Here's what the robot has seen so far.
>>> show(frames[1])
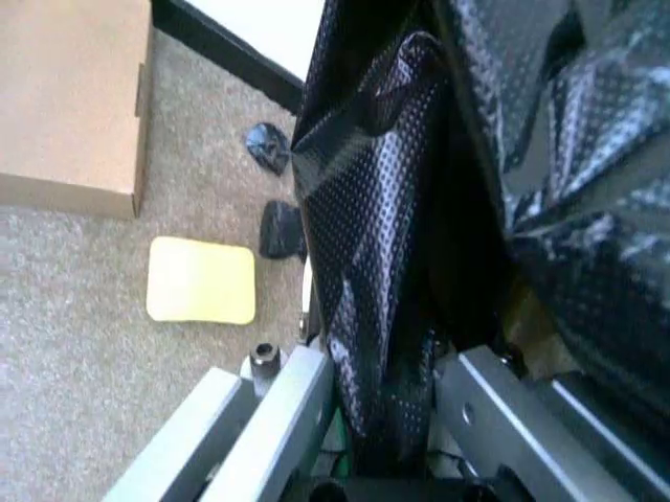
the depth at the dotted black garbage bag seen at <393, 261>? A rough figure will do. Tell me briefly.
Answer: Roughly 83 mm from the viewpoint.
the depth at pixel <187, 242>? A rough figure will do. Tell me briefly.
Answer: Estimated at 373 mm.
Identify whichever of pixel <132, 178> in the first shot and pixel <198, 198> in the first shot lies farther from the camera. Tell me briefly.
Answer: Pixel <198, 198> in the first shot is deeper.
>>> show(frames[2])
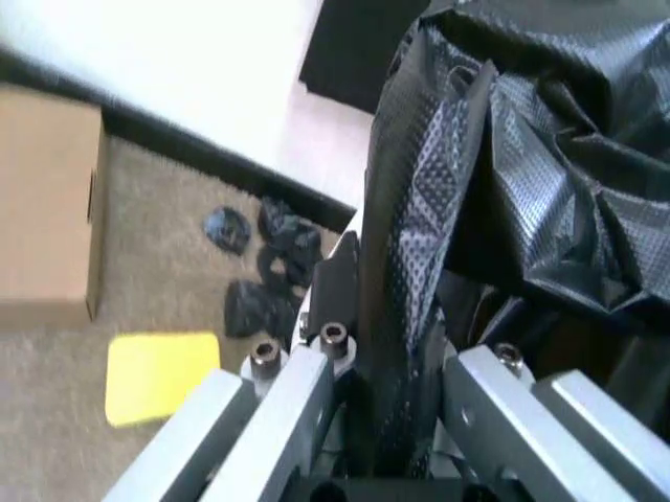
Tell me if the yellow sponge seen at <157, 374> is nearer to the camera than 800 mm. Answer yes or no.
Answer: yes
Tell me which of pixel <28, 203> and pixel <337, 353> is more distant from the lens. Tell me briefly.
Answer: Pixel <28, 203> sits farther back.
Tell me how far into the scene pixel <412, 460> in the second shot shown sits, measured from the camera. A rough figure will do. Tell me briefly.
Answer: Maybe 84 mm.
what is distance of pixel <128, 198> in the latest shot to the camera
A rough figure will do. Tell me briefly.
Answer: I'd say 438 mm.
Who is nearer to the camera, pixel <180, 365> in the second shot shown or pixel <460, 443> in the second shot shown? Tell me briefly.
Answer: It looks like pixel <460, 443> in the second shot shown is nearer.
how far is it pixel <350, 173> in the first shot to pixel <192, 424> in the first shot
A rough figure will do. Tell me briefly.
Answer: The distance is about 57 mm.
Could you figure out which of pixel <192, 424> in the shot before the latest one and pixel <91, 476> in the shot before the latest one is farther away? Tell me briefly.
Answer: Pixel <91, 476> in the shot before the latest one is further away.
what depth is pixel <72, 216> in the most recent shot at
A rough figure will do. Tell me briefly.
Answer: It's about 349 mm away.
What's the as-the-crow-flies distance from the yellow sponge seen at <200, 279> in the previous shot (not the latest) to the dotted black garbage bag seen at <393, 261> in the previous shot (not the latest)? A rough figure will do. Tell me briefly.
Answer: It comes to 333 mm.
